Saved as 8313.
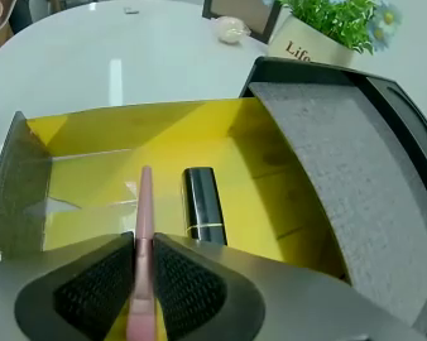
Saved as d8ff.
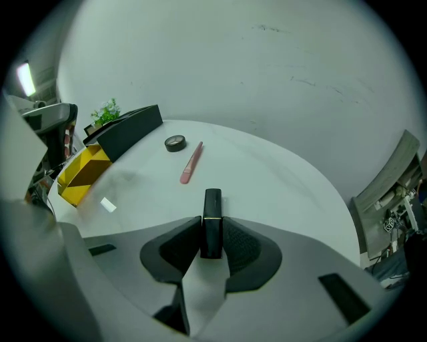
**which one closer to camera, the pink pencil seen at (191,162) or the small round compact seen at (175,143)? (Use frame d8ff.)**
pink pencil

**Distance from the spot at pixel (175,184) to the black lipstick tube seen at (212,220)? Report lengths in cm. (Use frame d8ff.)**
8.7

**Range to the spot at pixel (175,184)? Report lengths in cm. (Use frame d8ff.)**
15.8

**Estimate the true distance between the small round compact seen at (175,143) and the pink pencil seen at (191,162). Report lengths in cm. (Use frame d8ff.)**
7.2

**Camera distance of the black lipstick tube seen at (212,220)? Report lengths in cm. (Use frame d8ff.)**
10.6

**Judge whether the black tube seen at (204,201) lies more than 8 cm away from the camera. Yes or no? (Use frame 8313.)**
yes

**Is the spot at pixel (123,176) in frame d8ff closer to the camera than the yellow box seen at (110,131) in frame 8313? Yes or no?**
no

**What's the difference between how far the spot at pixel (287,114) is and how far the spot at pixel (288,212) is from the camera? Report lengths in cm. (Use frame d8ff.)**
16.8

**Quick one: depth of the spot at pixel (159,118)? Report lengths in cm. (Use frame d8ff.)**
35.4

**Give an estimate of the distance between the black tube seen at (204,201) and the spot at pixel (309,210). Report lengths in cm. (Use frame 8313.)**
9.5

